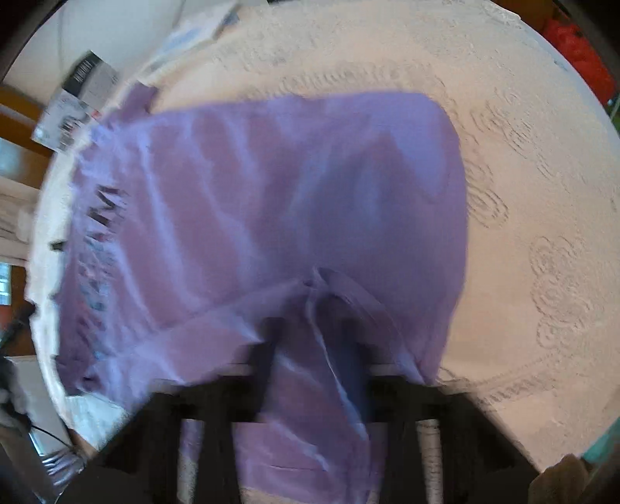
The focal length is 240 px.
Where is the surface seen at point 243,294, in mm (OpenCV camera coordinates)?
(-44, 23, 162)

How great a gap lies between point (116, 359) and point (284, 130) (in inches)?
11.33

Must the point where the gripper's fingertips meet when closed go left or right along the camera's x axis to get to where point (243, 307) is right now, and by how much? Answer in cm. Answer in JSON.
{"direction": "left", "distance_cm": 4.4}

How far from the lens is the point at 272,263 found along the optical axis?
15.9 centimetres

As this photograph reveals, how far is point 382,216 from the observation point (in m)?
0.145

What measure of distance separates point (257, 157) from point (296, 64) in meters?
0.119

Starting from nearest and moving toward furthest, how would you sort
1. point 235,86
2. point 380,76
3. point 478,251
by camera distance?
point 478,251 → point 380,76 → point 235,86

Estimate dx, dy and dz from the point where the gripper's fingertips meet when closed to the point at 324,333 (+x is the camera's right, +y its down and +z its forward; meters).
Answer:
(0.010, 0.007, 0.010)

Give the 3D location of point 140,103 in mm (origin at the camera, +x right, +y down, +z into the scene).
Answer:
(-246, -233, 232)

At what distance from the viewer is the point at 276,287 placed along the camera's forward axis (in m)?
0.155

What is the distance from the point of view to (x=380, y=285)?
0.141m

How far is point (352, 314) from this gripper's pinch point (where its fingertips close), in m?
0.028

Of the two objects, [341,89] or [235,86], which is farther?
[235,86]

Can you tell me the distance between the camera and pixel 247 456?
0.457 feet

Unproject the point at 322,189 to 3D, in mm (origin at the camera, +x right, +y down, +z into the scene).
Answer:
(10, -48, 156)

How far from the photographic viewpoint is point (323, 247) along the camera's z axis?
0.152 m

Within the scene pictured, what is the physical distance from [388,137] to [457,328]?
0.138 m

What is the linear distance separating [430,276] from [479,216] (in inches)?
2.25

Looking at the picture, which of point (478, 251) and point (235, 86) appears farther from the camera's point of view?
point (235, 86)

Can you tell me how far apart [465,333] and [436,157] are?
0.393ft

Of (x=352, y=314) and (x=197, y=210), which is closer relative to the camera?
(x=352, y=314)

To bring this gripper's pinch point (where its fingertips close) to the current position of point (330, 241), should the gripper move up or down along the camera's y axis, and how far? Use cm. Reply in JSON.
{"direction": "up", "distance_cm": 4.9}

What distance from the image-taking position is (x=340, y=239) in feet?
0.494

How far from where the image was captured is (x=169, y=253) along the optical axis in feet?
0.591

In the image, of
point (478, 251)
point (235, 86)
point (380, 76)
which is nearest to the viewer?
point (478, 251)

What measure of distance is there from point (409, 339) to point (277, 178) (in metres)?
0.140

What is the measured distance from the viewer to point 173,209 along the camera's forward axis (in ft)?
0.605
